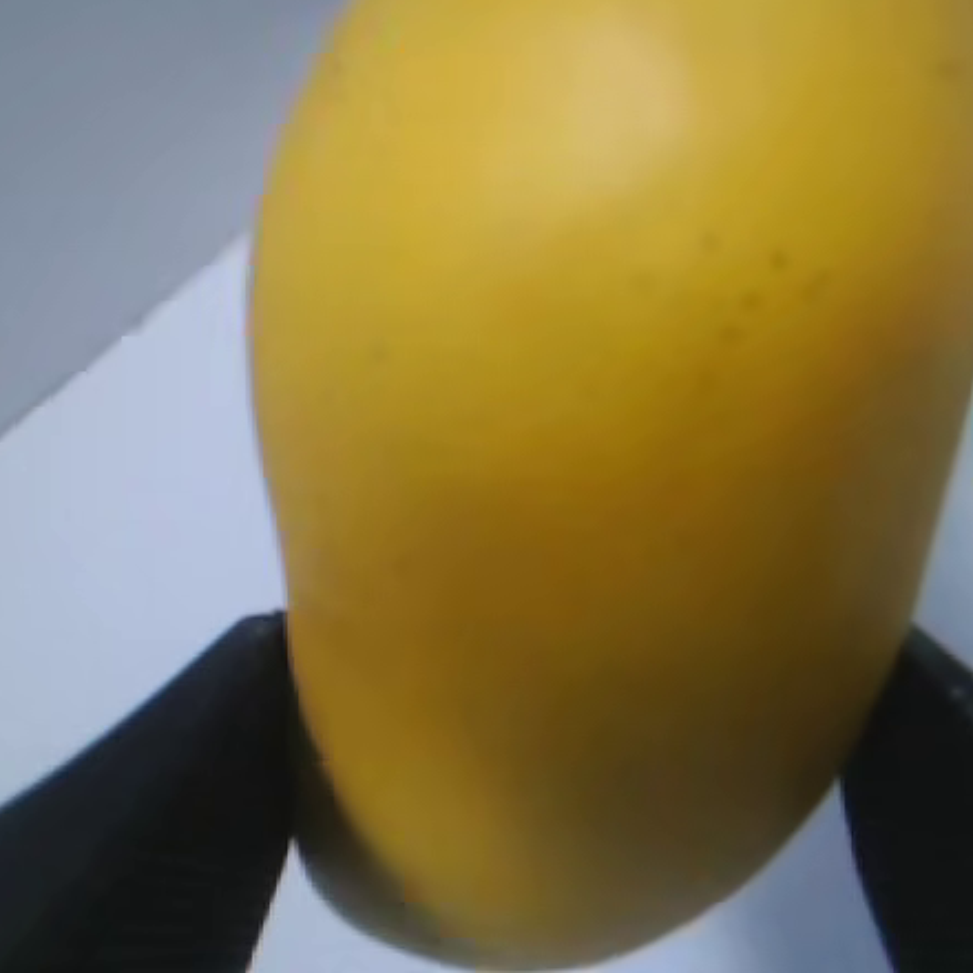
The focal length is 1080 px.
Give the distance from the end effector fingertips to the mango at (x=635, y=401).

The mango at (x=635, y=401) is 61 millimetres away.

